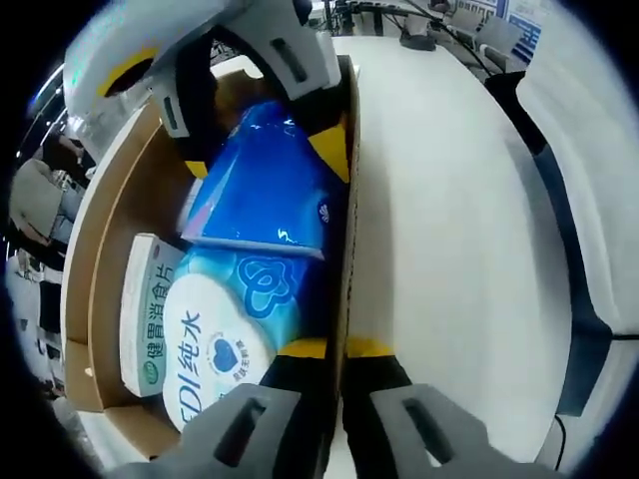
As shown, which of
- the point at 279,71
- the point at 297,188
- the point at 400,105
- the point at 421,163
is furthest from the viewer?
the point at 400,105

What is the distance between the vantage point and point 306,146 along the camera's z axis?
4.67 inches

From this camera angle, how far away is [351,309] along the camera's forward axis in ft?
0.449

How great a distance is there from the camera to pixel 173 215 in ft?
0.456

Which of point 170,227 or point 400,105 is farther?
point 400,105

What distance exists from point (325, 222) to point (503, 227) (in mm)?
168

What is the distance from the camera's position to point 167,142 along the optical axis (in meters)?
0.119

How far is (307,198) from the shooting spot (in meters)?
0.106

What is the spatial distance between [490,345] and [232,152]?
0.242 meters

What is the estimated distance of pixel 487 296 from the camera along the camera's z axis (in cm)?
12.8

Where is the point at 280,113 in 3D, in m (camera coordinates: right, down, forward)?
(-0.039, -0.094, 0.132)

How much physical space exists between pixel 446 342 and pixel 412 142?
0.612 ft

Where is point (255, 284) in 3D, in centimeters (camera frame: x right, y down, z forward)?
(-3.8, 2.2, 9.7)

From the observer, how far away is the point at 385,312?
0.134 m

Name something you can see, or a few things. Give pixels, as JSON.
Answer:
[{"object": "box wall", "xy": [351, 215]}]

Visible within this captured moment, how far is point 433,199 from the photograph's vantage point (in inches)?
6.36

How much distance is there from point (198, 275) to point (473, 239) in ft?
0.647

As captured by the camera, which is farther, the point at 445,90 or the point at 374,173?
the point at 445,90
